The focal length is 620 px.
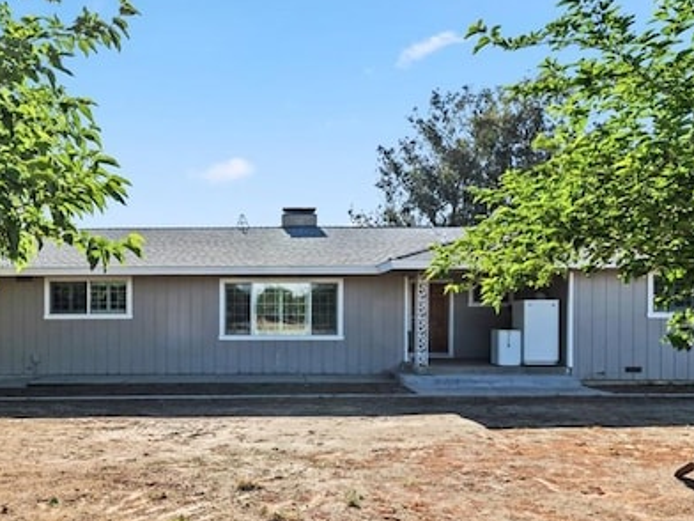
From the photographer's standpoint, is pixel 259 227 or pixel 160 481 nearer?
pixel 160 481

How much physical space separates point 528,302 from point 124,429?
8278mm

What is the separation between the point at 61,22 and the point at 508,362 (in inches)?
427

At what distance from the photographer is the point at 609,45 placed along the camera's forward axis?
12.9 ft

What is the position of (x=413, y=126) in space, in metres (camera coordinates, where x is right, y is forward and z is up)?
(3.42, 32.56, 6.81)

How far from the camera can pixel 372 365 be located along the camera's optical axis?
12.8 metres

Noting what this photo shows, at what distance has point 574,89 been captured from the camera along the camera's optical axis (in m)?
4.36

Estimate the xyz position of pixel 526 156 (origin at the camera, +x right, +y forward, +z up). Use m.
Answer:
(8.57, 30.11, 4.89)

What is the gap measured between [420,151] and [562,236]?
2855 cm

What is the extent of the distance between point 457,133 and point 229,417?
2584cm

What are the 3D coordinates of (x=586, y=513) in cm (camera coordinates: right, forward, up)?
(173, 437, -182)

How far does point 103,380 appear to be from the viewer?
12.3 metres

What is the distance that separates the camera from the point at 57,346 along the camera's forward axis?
12.7 m

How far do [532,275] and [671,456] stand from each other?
2637 millimetres

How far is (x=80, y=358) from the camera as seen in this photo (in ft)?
41.8

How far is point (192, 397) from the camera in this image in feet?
33.7

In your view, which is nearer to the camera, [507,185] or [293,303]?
[507,185]

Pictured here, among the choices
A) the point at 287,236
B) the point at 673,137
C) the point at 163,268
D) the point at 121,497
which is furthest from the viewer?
the point at 287,236

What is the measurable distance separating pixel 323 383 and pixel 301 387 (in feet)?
1.60

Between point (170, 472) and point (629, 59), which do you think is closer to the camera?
point (629, 59)

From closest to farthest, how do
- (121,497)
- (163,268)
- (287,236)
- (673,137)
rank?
(673,137)
(121,497)
(163,268)
(287,236)

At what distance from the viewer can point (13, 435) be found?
7.14 m

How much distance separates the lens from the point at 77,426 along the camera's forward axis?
773cm
